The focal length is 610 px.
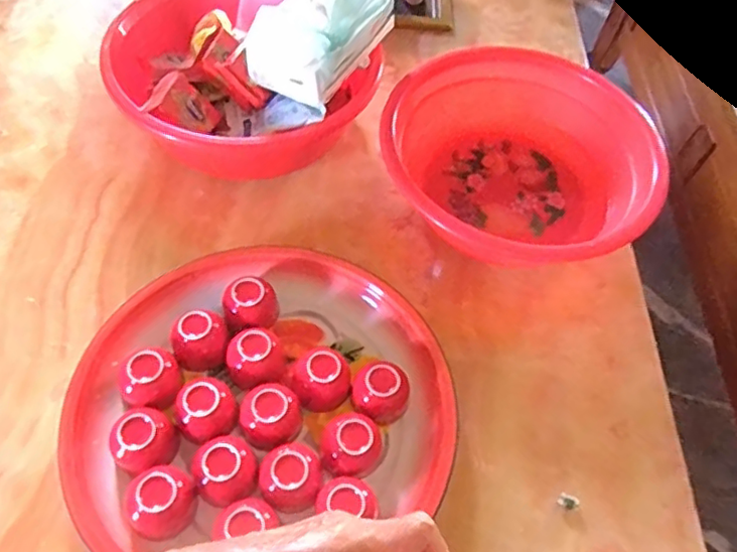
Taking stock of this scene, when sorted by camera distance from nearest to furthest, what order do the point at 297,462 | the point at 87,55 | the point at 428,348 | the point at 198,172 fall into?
the point at 297,462
the point at 428,348
the point at 198,172
the point at 87,55

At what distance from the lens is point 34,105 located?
767 millimetres

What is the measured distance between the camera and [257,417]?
52.9 centimetres

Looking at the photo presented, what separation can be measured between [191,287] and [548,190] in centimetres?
43.2

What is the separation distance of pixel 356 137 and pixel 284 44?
0.565 feet

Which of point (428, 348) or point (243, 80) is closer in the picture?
point (428, 348)

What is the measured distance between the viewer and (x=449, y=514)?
1.749 feet

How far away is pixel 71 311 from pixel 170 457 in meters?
0.19

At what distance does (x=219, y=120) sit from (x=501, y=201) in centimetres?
33.6

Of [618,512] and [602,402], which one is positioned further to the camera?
[602,402]

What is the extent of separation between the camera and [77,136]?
744 millimetres

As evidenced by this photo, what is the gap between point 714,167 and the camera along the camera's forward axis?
4.156 feet

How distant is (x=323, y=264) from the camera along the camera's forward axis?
647 millimetres

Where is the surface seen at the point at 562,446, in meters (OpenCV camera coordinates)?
(0.183, 0.161, 0.580)

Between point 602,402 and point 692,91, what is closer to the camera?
point 602,402

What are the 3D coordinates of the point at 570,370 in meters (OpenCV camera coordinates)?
(0.207, 0.097, 0.630)

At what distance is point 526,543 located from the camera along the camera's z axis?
53.2 cm

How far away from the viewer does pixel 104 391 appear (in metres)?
0.56

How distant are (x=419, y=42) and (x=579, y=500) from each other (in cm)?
64.1

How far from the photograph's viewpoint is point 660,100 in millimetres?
1452

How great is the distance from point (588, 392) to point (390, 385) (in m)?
0.21

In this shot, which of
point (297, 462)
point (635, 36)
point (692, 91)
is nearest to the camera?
point (297, 462)

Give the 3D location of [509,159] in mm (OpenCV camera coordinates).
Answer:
(176, -145, 764)
